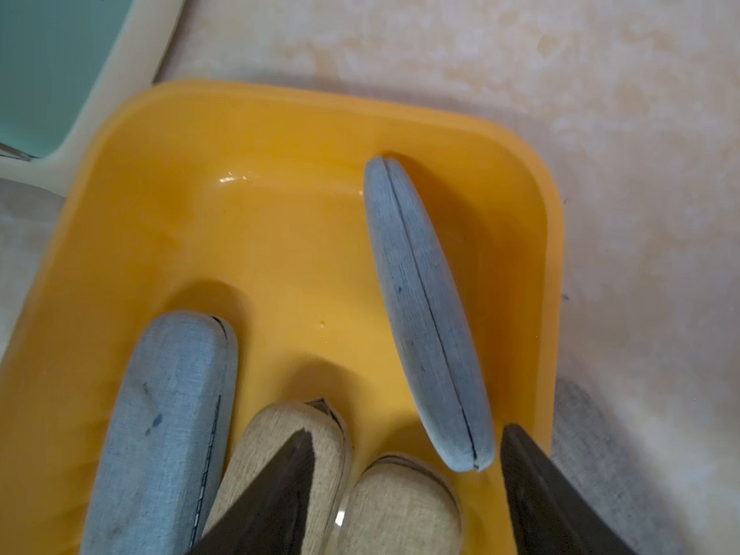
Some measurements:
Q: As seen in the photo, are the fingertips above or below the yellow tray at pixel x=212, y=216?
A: Below
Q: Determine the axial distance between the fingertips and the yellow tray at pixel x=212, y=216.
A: 15.8 cm
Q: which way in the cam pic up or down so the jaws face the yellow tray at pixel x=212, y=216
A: Up
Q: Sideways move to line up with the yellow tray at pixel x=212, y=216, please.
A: Left: 14.6 cm
